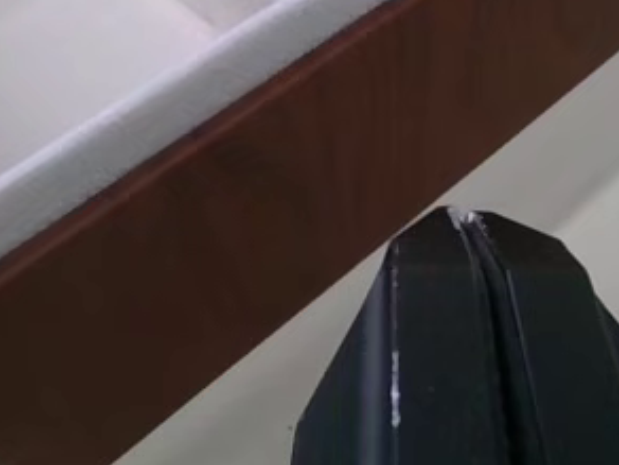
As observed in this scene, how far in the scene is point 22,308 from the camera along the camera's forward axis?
0.110 meters

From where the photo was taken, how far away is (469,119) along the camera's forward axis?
0.152 metres

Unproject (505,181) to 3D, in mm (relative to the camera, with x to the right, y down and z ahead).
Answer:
(39, -10, 162)

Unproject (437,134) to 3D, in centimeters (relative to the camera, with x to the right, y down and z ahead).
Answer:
(2.3, -1.8, 14.8)

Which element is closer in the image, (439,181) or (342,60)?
(342,60)

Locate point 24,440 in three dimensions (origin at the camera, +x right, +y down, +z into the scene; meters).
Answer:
(-0.040, 0.029, 0.126)

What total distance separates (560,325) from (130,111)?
64 millimetres

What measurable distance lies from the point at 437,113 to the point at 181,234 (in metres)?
0.051

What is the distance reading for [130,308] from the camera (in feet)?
0.403

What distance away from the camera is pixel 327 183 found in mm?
135

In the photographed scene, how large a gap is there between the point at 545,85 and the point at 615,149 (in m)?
0.019

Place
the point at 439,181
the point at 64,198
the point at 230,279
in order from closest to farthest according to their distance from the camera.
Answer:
the point at 64,198 < the point at 230,279 < the point at 439,181

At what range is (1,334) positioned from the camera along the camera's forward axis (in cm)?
11.0

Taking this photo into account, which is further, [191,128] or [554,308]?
[191,128]

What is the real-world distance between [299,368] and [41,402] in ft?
0.143

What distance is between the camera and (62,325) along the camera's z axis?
0.116 meters

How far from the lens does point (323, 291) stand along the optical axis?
155 millimetres

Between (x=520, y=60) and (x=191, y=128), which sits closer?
(x=191, y=128)

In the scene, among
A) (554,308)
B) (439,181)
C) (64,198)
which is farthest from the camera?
(439,181)

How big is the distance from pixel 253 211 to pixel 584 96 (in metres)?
0.084

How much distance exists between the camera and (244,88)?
116mm

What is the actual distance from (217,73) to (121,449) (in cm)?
6.6

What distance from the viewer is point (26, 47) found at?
7.88 inches
